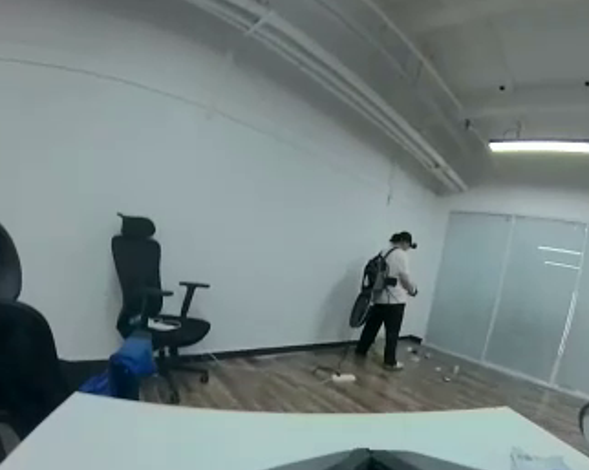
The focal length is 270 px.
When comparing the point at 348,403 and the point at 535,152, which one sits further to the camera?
the point at 535,152

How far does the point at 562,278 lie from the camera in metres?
2.698

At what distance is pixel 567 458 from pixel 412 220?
4209 millimetres

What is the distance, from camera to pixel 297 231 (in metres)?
2.973

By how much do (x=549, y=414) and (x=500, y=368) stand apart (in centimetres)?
144.4

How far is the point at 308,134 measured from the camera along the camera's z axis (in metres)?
3.001

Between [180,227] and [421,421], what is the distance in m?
2.287

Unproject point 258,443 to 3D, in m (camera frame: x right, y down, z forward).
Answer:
(-0.066, 0.284, 0.321)

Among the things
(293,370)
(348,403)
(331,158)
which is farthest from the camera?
(331,158)

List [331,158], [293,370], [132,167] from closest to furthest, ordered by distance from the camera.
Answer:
[132,167] → [293,370] → [331,158]

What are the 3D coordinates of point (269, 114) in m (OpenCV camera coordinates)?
(-0.258, -1.148, 2.736)

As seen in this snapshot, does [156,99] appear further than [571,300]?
No

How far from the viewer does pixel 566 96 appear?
237.9 cm

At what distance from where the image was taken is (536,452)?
25.8 cm

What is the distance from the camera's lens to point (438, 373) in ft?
8.847

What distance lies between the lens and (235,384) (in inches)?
78.69

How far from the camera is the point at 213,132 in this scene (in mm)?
2450

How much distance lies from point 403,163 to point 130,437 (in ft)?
14.117

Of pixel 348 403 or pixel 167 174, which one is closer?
pixel 348 403

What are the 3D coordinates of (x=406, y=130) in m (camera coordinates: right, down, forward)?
(1.244, -1.286, 3.135)

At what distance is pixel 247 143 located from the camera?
263.5 centimetres

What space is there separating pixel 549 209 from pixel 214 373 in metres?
4.826

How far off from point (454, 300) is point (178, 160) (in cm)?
422.7
